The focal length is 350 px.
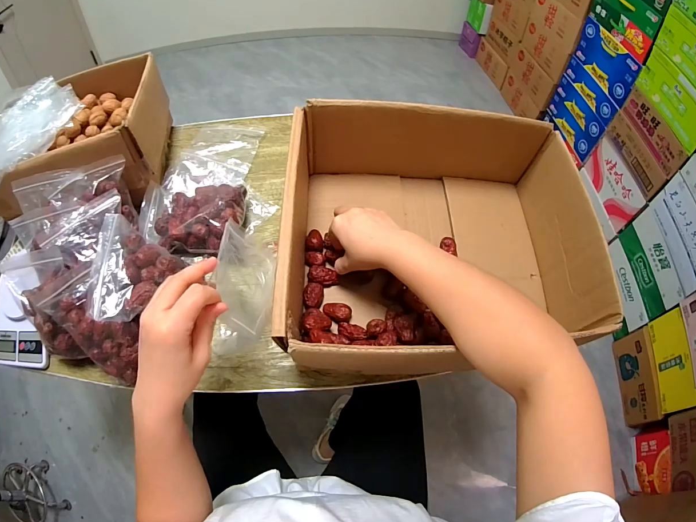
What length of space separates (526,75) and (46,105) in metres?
2.186

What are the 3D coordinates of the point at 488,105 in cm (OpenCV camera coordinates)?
(88.8, -93.1, 188.7)

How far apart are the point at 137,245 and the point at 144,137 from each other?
19.2 centimetres

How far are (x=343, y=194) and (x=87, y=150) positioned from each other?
410mm

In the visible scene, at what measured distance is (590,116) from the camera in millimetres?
1263

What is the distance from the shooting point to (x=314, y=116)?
0.470 meters

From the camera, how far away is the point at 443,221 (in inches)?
22.47

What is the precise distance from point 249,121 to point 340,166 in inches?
9.73

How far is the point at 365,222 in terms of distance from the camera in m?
0.422

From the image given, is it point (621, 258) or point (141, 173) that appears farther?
point (621, 258)

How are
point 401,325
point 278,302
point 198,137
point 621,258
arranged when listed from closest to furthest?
point 278,302
point 401,325
point 198,137
point 621,258

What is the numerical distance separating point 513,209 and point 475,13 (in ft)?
7.204

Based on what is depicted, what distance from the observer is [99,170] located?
42.3 centimetres

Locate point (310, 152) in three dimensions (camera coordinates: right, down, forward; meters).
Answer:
(-0.059, -0.171, 0.538)

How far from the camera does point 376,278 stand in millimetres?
493

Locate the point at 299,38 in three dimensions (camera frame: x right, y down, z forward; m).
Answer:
(-0.332, -1.627, 2.187)

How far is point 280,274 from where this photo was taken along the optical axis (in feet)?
1.138

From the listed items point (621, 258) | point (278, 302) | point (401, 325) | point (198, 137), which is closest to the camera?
point (278, 302)

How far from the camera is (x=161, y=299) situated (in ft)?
0.887

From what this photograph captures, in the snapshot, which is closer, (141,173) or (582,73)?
(141,173)

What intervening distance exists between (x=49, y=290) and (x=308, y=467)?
34.68 inches

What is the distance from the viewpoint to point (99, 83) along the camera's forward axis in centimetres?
50.0
